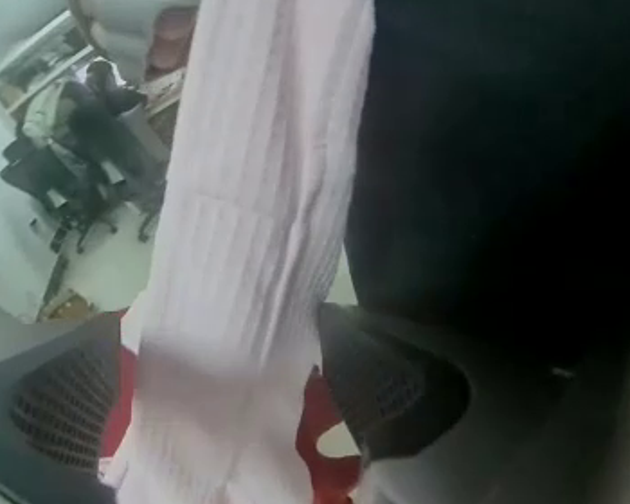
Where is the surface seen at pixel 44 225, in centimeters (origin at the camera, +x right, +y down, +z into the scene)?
(-229.5, -9.0, 161.2)

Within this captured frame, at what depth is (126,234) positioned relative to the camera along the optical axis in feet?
5.892

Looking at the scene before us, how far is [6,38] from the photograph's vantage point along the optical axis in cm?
116.9

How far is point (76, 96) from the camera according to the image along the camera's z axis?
2.739 ft

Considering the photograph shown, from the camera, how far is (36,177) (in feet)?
3.857

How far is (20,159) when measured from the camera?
3.326 feet

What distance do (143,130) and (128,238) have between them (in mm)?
952

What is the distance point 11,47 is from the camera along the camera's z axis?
132.1 centimetres

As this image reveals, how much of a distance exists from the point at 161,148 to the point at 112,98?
437 millimetres

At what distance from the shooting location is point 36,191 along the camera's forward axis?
4.050 ft

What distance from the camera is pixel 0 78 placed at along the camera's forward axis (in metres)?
1.144

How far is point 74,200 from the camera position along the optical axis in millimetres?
1503

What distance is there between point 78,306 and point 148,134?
125.5 cm

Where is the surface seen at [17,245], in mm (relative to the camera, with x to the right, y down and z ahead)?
(-2117, 104, 1252)

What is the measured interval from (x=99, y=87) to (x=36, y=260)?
4.862ft

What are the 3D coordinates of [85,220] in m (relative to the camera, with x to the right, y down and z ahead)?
(-1.939, -0.178, 1.796)

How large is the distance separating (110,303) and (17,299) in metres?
0.661

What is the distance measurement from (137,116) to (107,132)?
20.1cm
